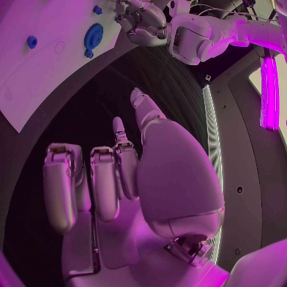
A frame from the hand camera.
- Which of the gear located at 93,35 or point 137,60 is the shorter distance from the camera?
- The gear located at 93,35.
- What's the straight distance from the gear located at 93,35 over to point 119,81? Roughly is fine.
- 610 mm.
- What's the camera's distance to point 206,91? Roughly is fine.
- 2468 mm.
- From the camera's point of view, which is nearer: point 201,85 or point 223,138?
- Point 223,138.
